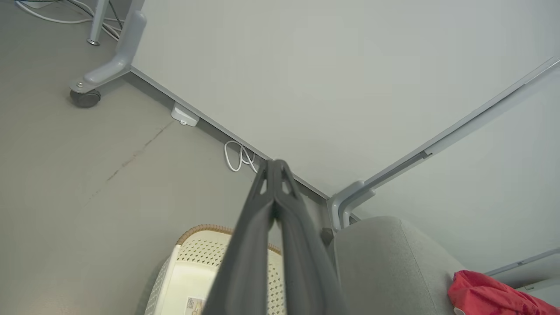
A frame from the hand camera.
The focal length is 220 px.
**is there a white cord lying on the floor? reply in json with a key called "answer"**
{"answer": "yes"}

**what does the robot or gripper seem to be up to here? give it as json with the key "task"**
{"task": "unclear, the closed gripper is just held above the floor near a basket"}

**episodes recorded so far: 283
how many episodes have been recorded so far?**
283 episodes

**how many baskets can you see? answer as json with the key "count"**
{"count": 1}

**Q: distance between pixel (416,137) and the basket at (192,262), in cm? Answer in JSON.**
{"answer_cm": 80}

